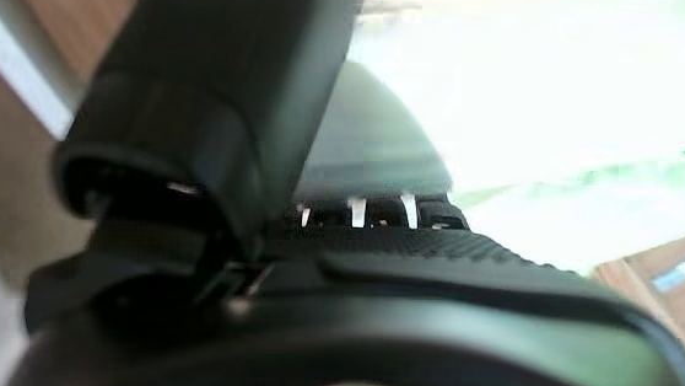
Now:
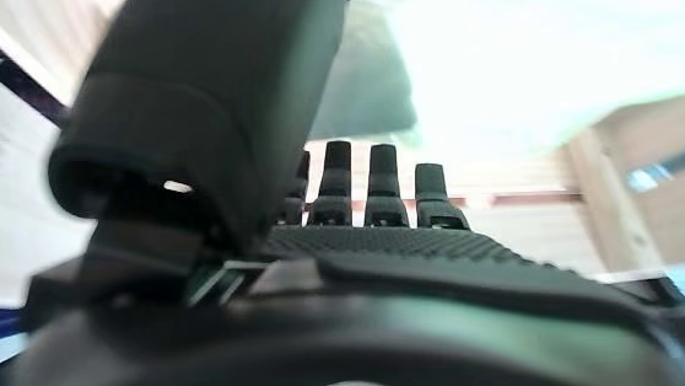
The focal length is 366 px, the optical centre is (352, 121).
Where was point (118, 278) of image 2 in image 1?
on the gripper
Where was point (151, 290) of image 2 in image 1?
on the gripper
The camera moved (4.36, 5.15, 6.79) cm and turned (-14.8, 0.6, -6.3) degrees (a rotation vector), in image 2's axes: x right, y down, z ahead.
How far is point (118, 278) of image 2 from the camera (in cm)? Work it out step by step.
Match in image 1: it moves with the camera, so can't triangulate
Estimated depth: about 5.0 cm
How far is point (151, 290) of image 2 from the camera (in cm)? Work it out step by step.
Match in image 1: it moves with the camera, so can't triangulate
Estimated depth: about 5.1 cm
